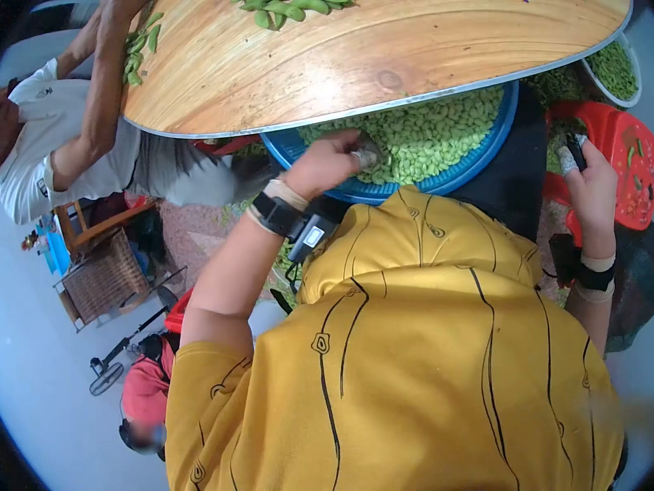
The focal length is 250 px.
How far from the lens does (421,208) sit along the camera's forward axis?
0.860 ft

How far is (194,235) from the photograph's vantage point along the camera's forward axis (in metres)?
1.48

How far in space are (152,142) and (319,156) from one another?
1.809 ft

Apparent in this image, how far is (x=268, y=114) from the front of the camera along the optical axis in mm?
217

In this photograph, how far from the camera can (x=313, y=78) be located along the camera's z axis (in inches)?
7.37

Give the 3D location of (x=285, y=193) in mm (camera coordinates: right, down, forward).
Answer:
(-47, -58, 277)

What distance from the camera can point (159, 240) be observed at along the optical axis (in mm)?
1661

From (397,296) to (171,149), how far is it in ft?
2.10

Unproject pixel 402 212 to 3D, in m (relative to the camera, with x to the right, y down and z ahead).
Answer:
(0.087, -0.038, 0.279)

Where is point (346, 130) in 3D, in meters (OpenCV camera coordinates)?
(0.023, -0.146, 0.297)

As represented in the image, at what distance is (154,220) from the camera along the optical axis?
158.7 cm

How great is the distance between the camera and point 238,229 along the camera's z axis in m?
0.28

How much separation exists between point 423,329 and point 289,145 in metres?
0.36

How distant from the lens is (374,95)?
0.593ft

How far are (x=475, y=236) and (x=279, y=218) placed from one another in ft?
0.70

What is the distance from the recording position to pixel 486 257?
0.700 ft
